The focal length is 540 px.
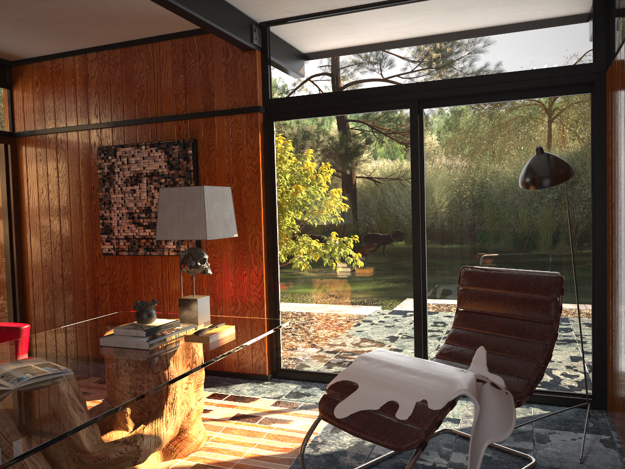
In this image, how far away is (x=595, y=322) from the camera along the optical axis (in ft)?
10.5

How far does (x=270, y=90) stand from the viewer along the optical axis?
3.89 m

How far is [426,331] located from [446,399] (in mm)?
1565

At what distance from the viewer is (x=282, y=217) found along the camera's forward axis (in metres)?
3.90

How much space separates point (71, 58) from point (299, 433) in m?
3.49

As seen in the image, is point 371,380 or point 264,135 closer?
point 371,380

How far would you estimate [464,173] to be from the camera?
347cm

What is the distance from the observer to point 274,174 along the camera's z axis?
12.8 feet

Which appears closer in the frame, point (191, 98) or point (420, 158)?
point (420, 158)

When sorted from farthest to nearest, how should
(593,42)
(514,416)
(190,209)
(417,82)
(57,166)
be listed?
(57,166), (417,82), (593,42), (190,209), (514,416)

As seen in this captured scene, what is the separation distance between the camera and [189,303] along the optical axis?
2881 mm

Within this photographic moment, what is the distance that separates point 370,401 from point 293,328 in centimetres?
174

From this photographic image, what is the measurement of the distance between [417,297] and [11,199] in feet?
11.7

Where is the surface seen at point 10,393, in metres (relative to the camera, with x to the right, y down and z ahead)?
(-1.03, 0.54, 1.84)

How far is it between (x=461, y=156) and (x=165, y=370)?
7.57ft

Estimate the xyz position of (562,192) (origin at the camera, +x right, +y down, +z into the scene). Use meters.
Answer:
(1.51, -0.26, 3.26)

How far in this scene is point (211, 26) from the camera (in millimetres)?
3317

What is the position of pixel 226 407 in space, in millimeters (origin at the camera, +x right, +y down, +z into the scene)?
(-541, 1087, 3413)

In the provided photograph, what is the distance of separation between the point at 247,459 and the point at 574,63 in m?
2.85

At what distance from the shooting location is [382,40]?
3.57 meters

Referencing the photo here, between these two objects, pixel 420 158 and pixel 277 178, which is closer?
pixel 420 158

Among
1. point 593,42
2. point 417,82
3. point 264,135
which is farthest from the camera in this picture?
point 264,135

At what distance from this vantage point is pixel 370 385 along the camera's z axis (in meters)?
2.30
